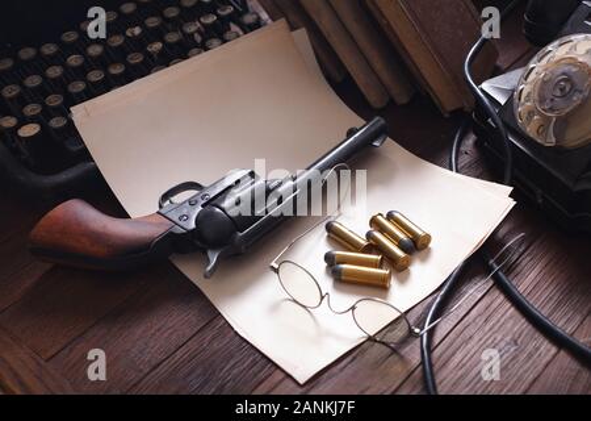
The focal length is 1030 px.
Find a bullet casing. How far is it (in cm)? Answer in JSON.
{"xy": [353, 259], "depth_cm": 70.0}
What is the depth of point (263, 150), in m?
0.796
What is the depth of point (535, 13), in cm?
73.4
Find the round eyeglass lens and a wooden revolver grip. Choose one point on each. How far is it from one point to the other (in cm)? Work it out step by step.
Round eyeglass lens: at (381, 321), depth ≈ 67.5 cm
Wooden revolver grip: at (99, 238), depth ≈ 69.6 cm
Offset in the image plane ≈ 19.7 cm
Depth offset = 69.6 - 67.5 = 2.1 cm
Straight-line distance = √(offset in the image plane² + depth offset²) = √(19.7² + 2.1²) = 19.8 cm
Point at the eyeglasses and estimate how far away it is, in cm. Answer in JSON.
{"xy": [368, 307], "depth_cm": 68.4}
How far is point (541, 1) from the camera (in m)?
0.725
